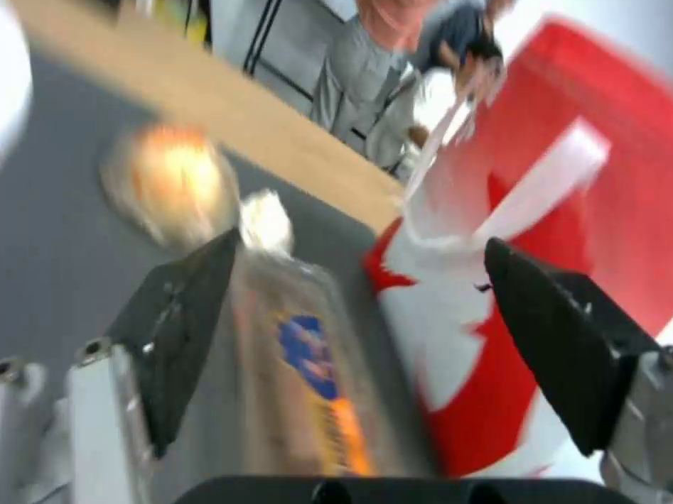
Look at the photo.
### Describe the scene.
A gripper with two black fingers is held over a dark surface with a light wooden edge. Between and around the fingers are a clear plastic package with a blue and orange label, a blurry wrapped item with an orange-yellow glow, and a red and white bag. People are visible in the background at the top.

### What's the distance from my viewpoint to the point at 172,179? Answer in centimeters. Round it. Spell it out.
twenty-seven centimetres

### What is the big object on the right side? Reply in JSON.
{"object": "red and white bag"}

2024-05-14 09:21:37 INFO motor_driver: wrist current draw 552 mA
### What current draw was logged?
552 mA

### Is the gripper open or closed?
The gripper is open, with its two fingers spread well apart.

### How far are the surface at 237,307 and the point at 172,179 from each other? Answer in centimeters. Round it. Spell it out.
nine centimetres

